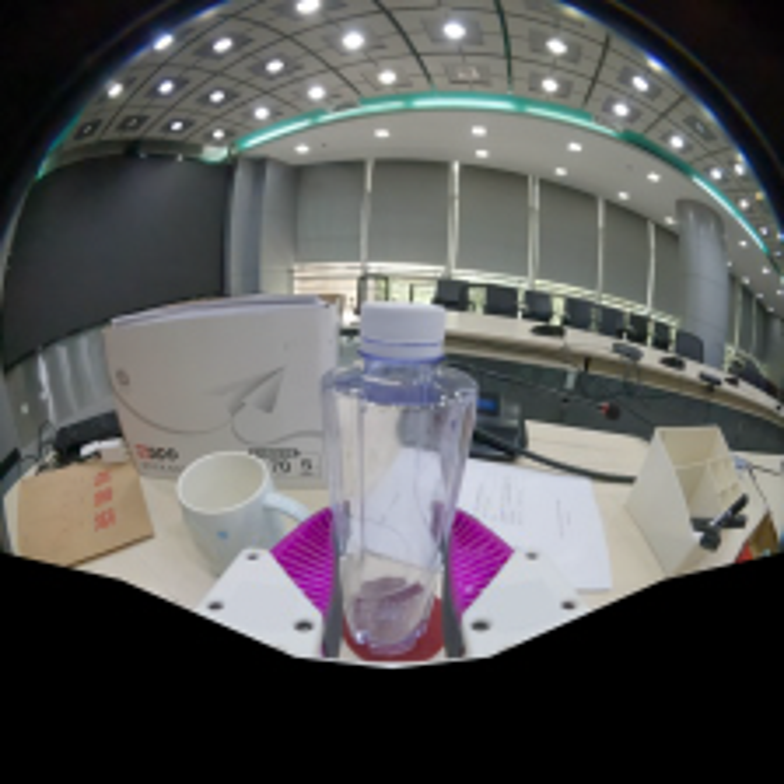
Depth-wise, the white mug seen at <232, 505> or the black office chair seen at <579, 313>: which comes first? The white mug.
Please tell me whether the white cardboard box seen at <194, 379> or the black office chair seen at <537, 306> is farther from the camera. The black office chair.
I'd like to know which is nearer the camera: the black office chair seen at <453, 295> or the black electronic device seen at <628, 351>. The black electronic device.
